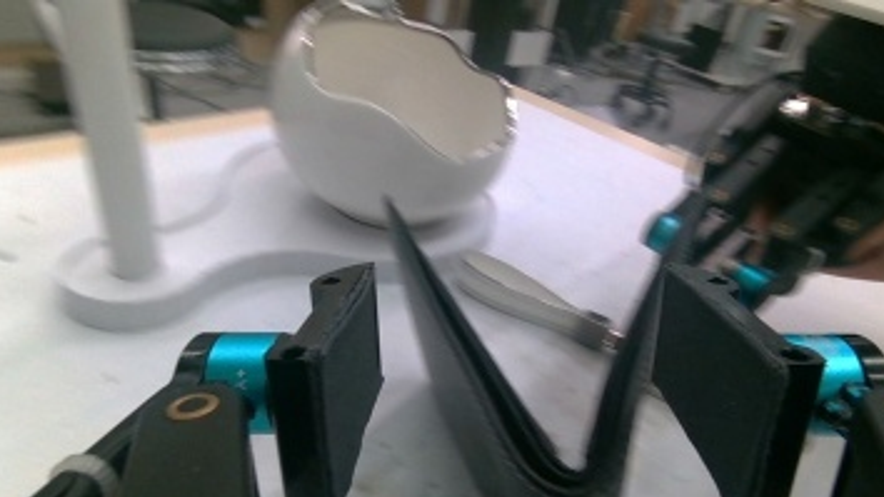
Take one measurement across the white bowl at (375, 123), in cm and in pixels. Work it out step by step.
Real size ~ 12.6 cm
Edge pixels: (277, 50), (491, 184)
Size in the image = sqrt((491 - 277)**2 + (184 - 50)**2) = 252 px
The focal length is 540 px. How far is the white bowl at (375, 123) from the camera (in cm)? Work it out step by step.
Depth = focal length * real size / size in the image = 540 * 12.6 / 252 = 27.0 cm
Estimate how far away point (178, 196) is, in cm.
31.0
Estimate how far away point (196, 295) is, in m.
0.243
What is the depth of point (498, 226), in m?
0.372
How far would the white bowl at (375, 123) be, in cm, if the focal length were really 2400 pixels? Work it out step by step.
Depth = focal length * real size / size in the image = 2400 * 12.6 / 252 = 120.0 cm
